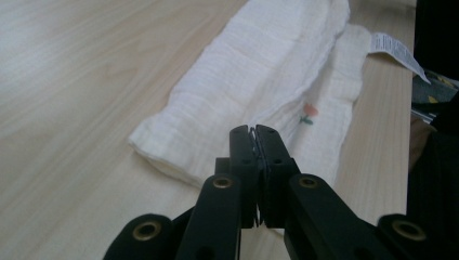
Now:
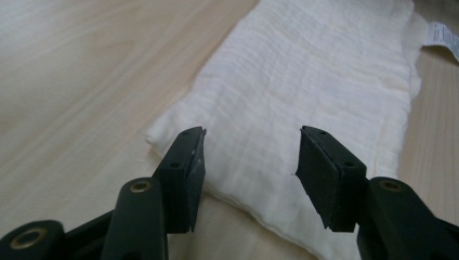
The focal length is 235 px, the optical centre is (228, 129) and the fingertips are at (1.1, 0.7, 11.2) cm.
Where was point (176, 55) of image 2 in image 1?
[170, 76]
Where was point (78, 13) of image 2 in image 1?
[92, 51]
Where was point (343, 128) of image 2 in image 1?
[293, 127]
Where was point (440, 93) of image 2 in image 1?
[382, 91]
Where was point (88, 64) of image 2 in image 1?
[103, 88]
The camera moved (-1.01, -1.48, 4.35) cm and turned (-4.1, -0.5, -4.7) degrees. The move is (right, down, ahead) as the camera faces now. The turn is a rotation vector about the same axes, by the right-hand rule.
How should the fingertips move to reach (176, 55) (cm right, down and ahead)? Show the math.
In image 1: (170, 76)
Lens distortion: small
With the camera's turn undone = (170, 76) rotated by (4.1, 0.5, 4.7) degrees = (176, 54)
Disparity in y = 54 - 55 = -1 px, too small to triangulate
Depth by eye: about 15.5 cm
Right of the camera = (x - centre x) * depth / focal length = (176 - 228) * 15.5 / 235 = -3.4 cm
Down from the camera = (y - centre y) * depth / focal length = (55 - 129) * 15.5 / 235 = -4.9 cm
Offset = (right, down, depth) - fingertips = (-3.4, -4.9, 15.5) - (1.1, 0.7, 11.2) = (-4.5, -5.6, 4.3) cm
Is that point where the fingertips would close? no
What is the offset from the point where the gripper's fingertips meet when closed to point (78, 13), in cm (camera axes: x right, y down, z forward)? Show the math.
In image 1: (92, 51)
Lens distortion: small
With the camera's turn undone = (92, 51) rotated by (4.1, 0.5, 4.7) degrees = (99, 21)
Disparity in x = 99 - 78 = 21 px
Pixels from centre = 99 - 228 = -129 px
Depth = (focal length * move right - pixels from centre * move ahead) / disparity = (235 * (-1.01) - (-129) * 4.35) / 21 = (-237.35 - (-561.15)) / 21 = 323.8 / 21 = 15.4 cm
Right of the camera = (x - centre x) * depth / focal length = (78 - 228) * 15.4 / 235 = -9.8 cm
Down from the camera = (y - centre y) * depth / focal length = (13 - 129) * 15.4 / 235 = -7.6 cm
Offset = (right, down, depth) - fingertips = (-9.8, -7.6, 15.4) - (1.1, 0.7, 11.2) = (-10.9, -8.3, 4.2) cm
Is that point where the fingertips would close? no
